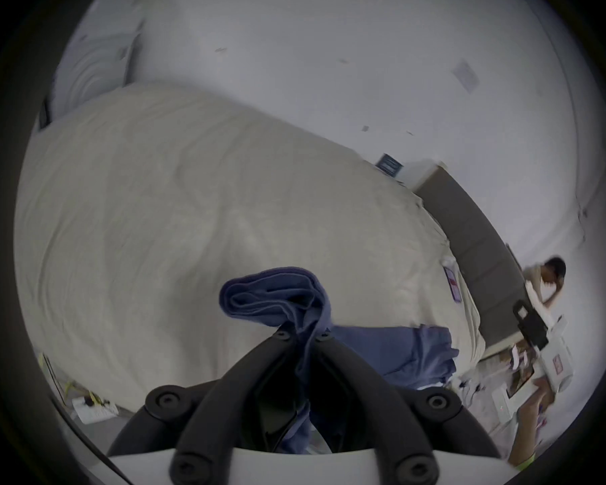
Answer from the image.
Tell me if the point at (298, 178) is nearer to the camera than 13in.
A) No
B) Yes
A) No
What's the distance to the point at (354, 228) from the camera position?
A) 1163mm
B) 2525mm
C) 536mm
C) 536mm
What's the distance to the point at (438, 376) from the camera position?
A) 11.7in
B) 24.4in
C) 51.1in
A) 11.7in
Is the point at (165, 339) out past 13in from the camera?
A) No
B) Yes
A) No
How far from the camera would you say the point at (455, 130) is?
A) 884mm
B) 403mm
A) 884mm
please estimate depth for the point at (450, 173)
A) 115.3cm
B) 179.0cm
A) 115.3cm
